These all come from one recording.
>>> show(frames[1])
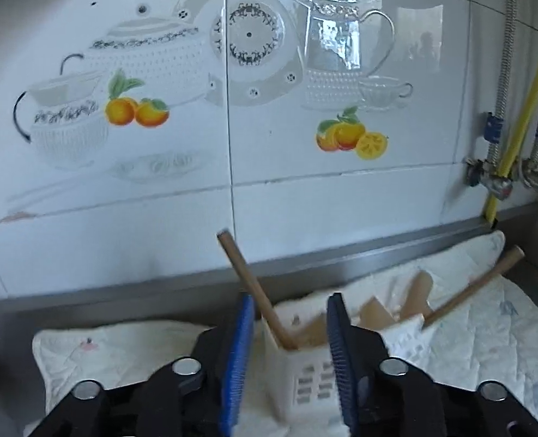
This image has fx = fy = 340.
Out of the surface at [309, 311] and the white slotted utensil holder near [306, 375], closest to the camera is the white slotted utensil holder near [306, 375].
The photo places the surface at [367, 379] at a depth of 70 millimeters.
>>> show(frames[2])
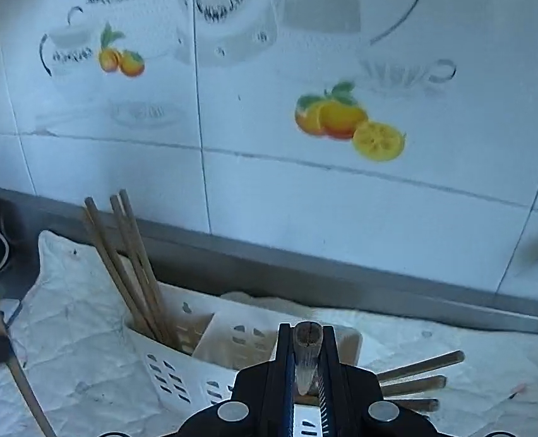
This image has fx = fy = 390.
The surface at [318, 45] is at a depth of 300 millimeters.
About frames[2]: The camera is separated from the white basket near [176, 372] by 308 millimeters.
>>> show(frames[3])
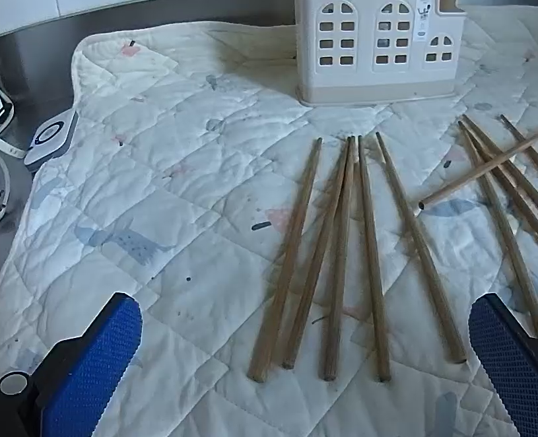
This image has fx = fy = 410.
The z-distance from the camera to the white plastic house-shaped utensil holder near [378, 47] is 392 millimeters.
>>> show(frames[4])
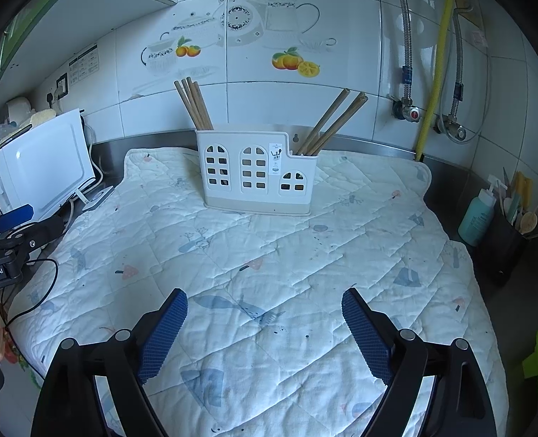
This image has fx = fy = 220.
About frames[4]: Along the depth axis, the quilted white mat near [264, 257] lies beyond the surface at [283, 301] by 57 millimeters.
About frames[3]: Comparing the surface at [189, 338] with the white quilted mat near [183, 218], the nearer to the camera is the surface at [189, 338].
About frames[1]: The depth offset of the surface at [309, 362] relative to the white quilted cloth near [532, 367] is -65 millimeters.
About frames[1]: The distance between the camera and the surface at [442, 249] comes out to 491 millimeters.
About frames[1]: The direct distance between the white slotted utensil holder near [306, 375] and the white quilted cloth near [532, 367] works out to 360 millimeters.
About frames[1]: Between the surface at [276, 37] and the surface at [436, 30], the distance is 217 millimeters.
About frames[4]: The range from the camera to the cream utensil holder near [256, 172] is 337 millimeters.
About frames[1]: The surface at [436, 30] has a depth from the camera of 344 millimeters.
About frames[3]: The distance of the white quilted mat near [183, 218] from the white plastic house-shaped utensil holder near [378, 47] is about 268 millimeters.
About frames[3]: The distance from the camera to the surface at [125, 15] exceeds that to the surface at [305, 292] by 231 millimeters.
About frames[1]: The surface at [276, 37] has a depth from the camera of 309 millimeters.
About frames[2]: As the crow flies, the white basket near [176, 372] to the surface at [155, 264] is 201 millimeters.
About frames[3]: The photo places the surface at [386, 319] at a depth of 233 millimeters.
